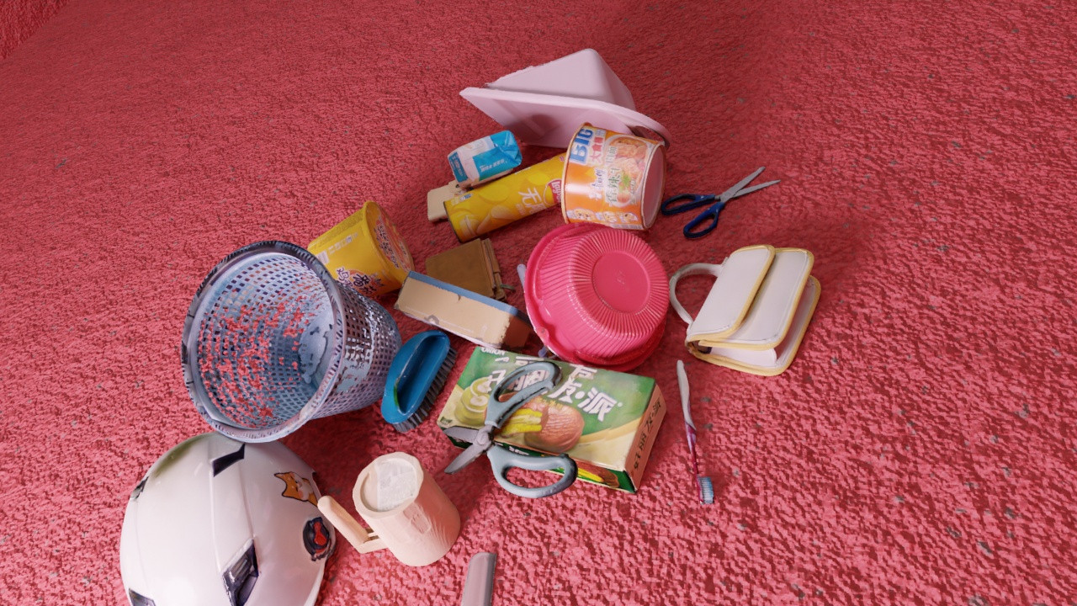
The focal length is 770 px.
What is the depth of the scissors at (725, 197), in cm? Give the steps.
Edges: (669, 215), (775, 180)
Actual size parallel to the image plane: about 15.5 cm
Size in the image = sqrt((775 - 669)^2 + (215 - 180)^2) = 112 px
Distance = focal length * actual size / size in the image = 770 * 15.5 / 112 = 106.6 cm
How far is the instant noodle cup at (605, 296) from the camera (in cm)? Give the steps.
Edges: (595, 224), (596, 367)
Actual size parallel to the image plane: about 16.7 cm
Size in the image = sqrt((596 - 595)^2 + (367 - 224)^2) = 143 px
Distance = focal length * actual size / size in the image = 770 * 16.7 / 143 = 89.9 cm
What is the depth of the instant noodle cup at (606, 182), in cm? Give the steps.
Edges: (612, 131), (612, 227)
Actual size parallel to the image plane: about 13.4 cm
Size in the image = 227 - 131 = 96 px
Distance = focal length * actual size / size in the image = 770 * 13.4 / 96 = 107.5 cm
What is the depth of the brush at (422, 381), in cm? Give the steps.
Edges: (442, 331), (396, 430)
Actual size parallel to the image plane: about 13.8 cm
Size in the image = sqrt((442 - 396)^2 + (430 - 331)^2) = 109 px
Distance = focal length * actual size / size in the image = 770 * 13.8 / 109 = 97.5 cm
